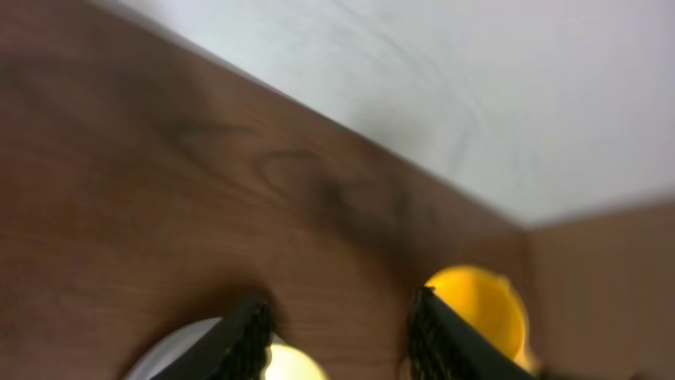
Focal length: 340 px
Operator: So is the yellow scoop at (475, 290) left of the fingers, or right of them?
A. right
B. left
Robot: A.
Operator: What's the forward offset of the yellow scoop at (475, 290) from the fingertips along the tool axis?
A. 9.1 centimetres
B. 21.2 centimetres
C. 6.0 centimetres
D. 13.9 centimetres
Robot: A.
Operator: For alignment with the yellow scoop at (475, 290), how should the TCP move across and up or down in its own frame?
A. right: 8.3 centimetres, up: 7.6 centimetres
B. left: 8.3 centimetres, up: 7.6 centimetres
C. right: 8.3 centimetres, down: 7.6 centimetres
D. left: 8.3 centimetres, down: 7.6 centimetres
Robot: C.
